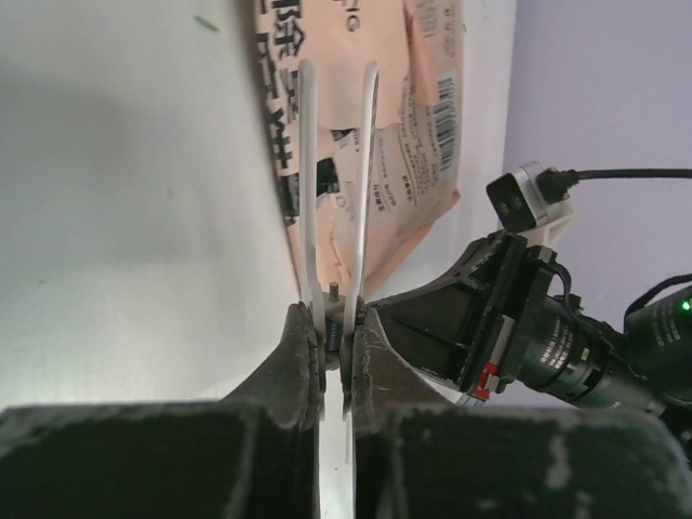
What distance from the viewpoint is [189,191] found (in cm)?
17.5

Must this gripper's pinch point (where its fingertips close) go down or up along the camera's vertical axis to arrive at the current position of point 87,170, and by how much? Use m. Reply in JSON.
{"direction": "up", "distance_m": 0.045}

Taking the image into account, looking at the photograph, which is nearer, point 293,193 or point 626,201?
point 293,193

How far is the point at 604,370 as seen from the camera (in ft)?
0.900

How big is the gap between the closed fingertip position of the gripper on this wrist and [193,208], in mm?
74

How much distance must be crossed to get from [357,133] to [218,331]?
128 millimetres

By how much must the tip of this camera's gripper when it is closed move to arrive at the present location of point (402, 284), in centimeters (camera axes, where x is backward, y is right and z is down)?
(-23.9, 4.9, 0.3)

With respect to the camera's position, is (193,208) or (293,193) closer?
(193,208)

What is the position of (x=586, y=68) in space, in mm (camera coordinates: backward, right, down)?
(-723, 376, -299)

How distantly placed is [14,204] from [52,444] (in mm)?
115

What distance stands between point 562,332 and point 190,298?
8.39 inches

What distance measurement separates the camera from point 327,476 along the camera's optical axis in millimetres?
70

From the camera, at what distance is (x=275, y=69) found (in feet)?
0.640

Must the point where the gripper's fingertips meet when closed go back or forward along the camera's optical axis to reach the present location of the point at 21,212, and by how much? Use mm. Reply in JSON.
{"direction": "back", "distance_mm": 26}

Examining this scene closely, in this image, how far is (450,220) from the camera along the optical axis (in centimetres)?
49.9

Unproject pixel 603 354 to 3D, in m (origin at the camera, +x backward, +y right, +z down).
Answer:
(-0.276, 0.154, 0.057)

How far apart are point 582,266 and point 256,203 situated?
2.253 feet

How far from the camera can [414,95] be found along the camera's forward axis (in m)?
0.288

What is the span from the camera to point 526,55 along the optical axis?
29.92 inches

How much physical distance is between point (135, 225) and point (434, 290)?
17.5 cm

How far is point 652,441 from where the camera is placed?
33 millimetres

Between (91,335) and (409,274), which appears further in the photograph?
(409,274)

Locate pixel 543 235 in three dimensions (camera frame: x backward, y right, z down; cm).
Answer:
(-29.2, 12.4, -1.5)

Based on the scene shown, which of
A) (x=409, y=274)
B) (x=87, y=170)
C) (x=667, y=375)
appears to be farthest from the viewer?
(x=409, y=274)

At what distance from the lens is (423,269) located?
0.436 meters

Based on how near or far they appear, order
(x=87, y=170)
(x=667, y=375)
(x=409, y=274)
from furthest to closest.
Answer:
(x=409, y=274), (x=667, y=375), (x=87, y=170)

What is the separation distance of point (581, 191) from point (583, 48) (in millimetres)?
223
